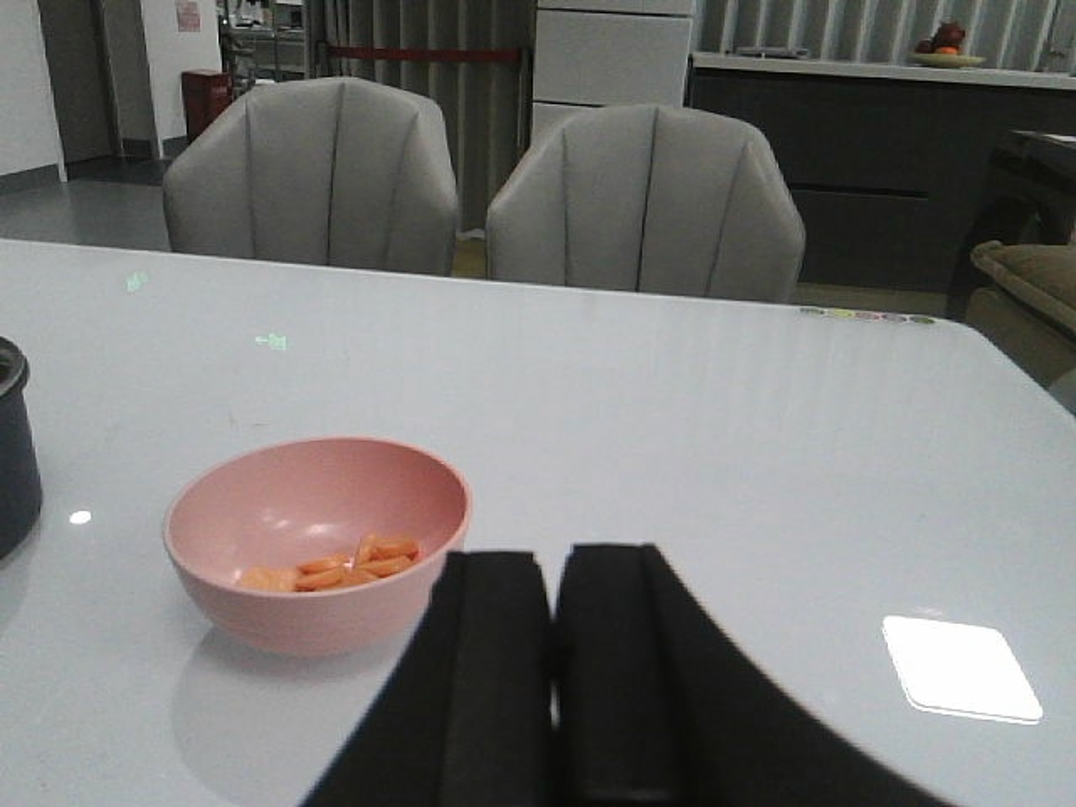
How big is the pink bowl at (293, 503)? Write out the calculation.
Actual size ≈ 12.4 cm
Opposite edges: (165, 546), (461, 546)
Size in pixels = 461 − 165 = 296 px
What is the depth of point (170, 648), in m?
0.377
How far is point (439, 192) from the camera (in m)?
1.279
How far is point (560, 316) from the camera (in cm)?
82.6
